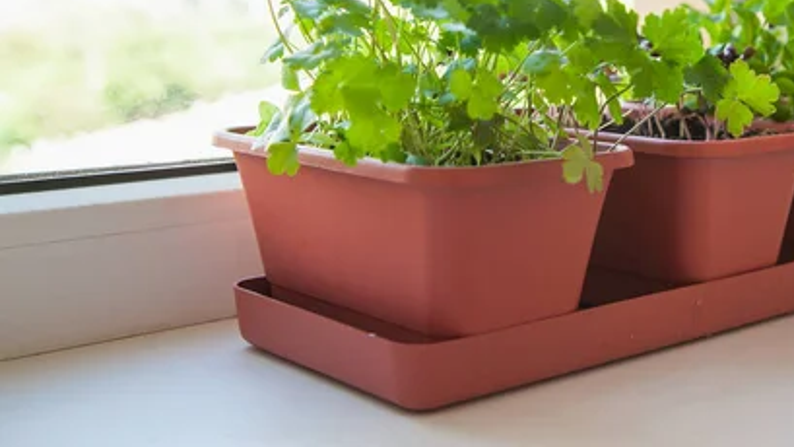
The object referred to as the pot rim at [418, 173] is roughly 14.0 cm long.
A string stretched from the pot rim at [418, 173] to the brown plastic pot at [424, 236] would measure 2.4 cm.
